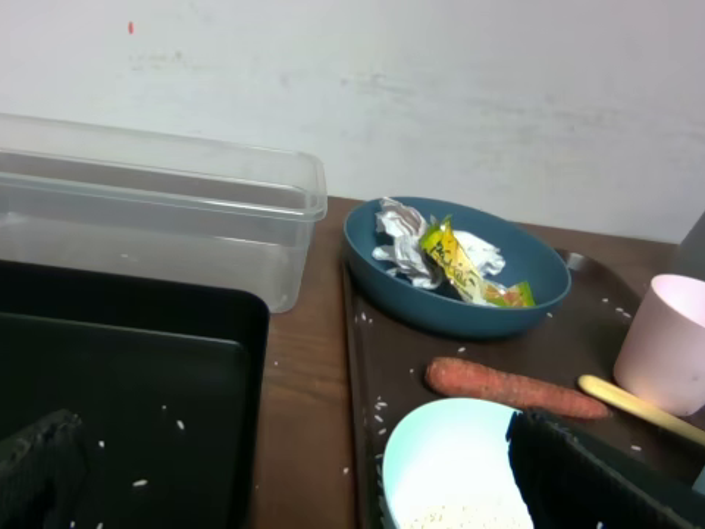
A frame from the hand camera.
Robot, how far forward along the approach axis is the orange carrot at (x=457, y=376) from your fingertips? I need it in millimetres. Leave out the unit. 185
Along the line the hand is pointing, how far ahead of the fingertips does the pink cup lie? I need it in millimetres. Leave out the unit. 182
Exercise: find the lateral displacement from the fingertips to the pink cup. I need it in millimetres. right 258
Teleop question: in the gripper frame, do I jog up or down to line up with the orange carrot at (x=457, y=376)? down
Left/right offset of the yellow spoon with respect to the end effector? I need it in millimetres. right 228
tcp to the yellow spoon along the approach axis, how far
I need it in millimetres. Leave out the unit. 199
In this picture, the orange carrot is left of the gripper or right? right
